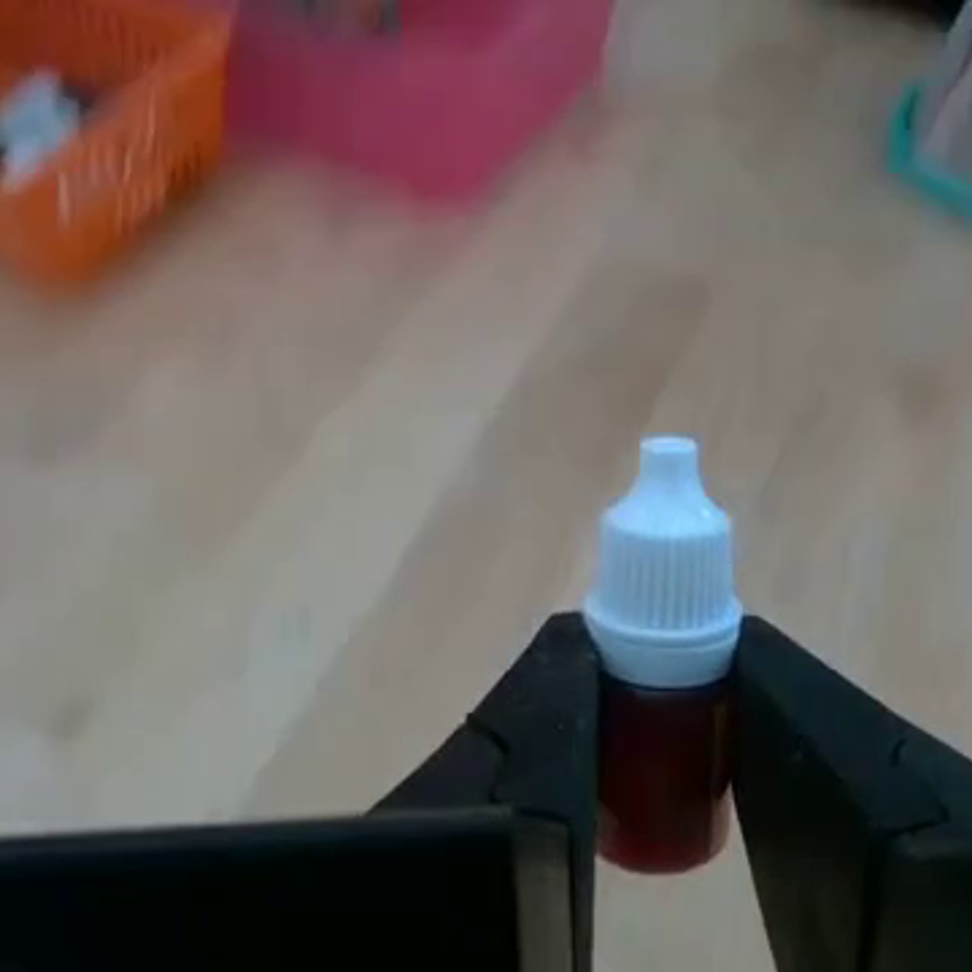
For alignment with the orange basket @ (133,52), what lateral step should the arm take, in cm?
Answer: left: 18.5 cm
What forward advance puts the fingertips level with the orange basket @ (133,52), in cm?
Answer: about 27.6 cm
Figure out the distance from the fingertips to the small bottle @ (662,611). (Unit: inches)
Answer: about 0.8 in
